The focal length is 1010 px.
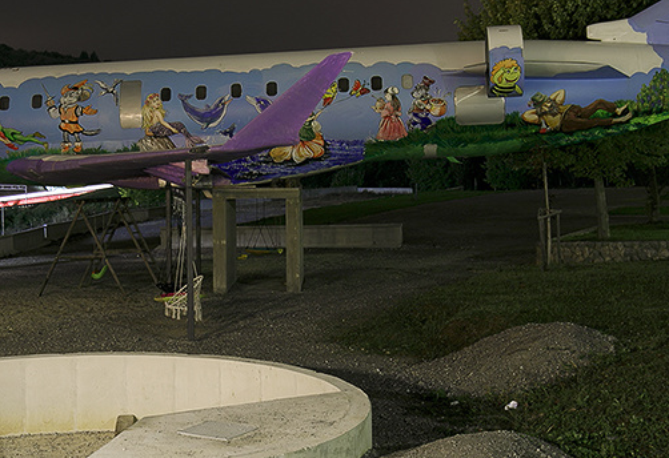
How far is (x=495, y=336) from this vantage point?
1391 cm

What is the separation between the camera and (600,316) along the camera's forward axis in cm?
1539

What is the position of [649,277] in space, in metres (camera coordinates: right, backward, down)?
(5.73, -19.20, 0.84)

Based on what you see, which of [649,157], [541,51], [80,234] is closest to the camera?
[541,51]

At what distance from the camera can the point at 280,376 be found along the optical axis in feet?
33.7

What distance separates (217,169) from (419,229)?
14690mm

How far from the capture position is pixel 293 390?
10.1 meters

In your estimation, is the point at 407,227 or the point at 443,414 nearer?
the point at 443,414

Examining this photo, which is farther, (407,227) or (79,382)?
(407,227)

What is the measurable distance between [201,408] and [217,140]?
1164cm

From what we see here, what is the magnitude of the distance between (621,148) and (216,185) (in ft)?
36.2

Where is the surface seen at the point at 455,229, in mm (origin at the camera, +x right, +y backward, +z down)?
(4024, -34669, -28)

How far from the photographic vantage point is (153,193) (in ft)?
85.9

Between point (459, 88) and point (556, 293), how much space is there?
5.44 metres

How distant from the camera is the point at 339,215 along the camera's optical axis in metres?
41.5

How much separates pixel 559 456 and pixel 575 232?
2346 centimetres

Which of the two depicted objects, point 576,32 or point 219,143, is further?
point 576,32

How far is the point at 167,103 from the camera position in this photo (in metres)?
21.7

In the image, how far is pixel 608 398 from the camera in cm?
1081

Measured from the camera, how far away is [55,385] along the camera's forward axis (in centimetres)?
1088

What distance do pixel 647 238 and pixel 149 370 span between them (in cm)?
1527

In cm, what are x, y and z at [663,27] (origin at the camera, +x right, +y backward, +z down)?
(707, -2210, -439)

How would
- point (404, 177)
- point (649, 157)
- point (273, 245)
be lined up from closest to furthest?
point (649, 157) → point (273, 245) → point (404, 177)
